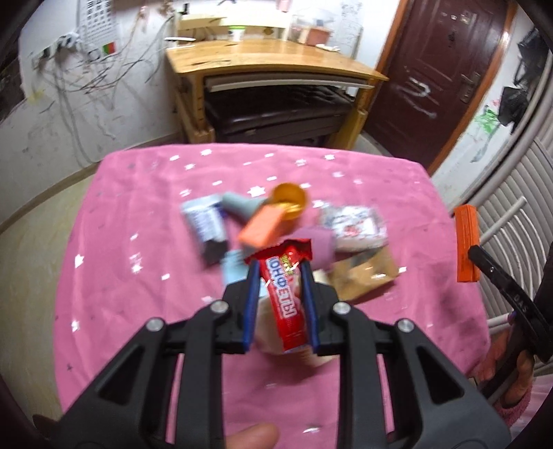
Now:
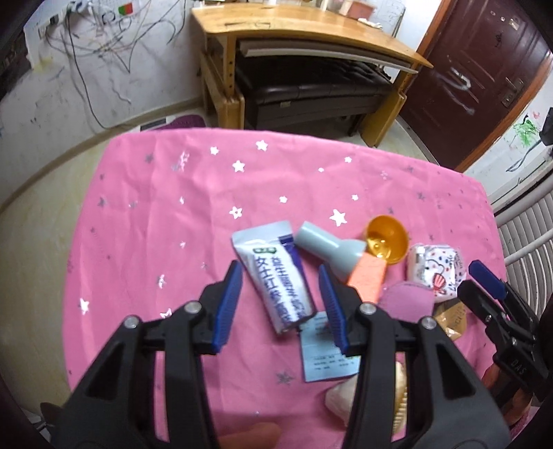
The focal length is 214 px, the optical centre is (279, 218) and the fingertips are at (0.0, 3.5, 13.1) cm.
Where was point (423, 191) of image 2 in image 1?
[341, 171]
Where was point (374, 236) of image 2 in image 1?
[282, 198]
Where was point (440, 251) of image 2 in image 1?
[352, 208]
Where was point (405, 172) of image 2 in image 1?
[323, 159]
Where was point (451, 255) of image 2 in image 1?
[364, 211]
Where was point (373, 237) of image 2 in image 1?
[282, 201]
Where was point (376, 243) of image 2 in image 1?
[287, 206]
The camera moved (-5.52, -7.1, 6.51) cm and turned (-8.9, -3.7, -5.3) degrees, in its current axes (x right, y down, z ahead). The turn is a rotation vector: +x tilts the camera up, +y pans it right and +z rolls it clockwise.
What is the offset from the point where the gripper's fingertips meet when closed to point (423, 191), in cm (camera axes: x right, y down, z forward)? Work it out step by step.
Same point in image 1: (341, 171)
Lens distortion: too large to triangulate
Estimated depth ≈ 21.3 cm
Right of the camera ≈ 17.2 cm
Down from the camera ≈ -3.2 cm
Offset = (right, down, depth) − fingertips = (17.2, -3.2, 21.3) − (0.0, 3.5, 13.1) = (17.2, -6.7, 8.2) cm
If I closed now, would that point be between the fingertips? no
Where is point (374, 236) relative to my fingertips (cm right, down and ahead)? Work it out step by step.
Same point in image 1: (282, 198)
Lens distortion: too large to triangulate
Estimated depth ≈ 16.4 cm
Right of the camera ≈ 7.8 cm
Down from the camera ≈ 1.5 cm
Offset = (right, down, depth) − fingertips = (7.8, 1.5, 16.4) − (0.0, 3.5, 13.1) = (7.8, -2.0, 3.3) cm
If I closed now, would that point be between the fingertips? no
